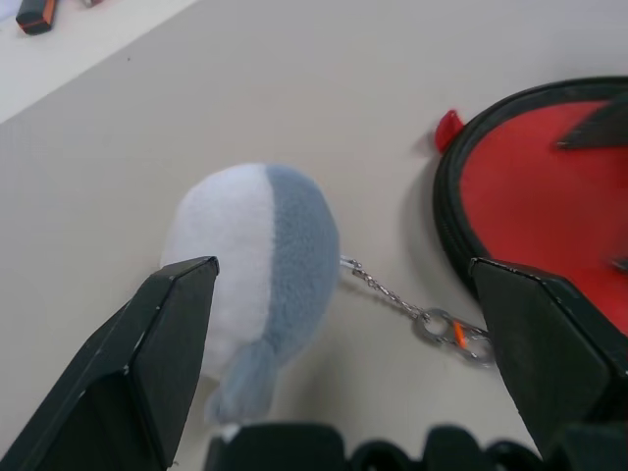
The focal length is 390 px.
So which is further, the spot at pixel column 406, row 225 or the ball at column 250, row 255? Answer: the spot at pixel column 406, row 225
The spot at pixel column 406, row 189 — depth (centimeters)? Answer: Maybe 20.5 centimeters.
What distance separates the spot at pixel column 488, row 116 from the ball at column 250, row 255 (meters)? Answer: Just about 0.155 meters.
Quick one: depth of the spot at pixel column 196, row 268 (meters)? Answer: Close to 0.090 meters.
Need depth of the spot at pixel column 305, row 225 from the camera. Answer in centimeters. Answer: Approximately 13.3 centimeters.
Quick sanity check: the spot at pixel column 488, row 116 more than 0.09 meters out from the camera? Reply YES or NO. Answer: YES
